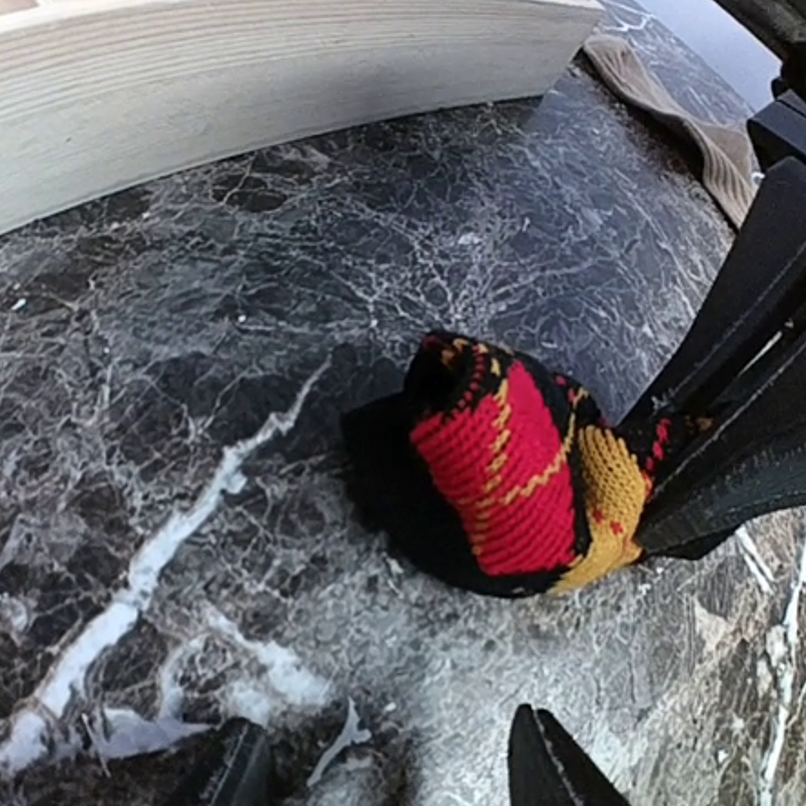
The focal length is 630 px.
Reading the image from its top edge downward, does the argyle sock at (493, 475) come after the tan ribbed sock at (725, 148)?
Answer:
yes
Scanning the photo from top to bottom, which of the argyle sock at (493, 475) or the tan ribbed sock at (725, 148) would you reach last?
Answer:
the argyle sock
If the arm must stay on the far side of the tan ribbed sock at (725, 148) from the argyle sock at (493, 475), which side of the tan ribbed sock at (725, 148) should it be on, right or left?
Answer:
right
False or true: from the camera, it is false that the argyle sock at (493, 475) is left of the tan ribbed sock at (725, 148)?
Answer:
false
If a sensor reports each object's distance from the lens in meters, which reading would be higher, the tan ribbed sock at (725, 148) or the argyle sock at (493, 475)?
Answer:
the tan ribbed sock
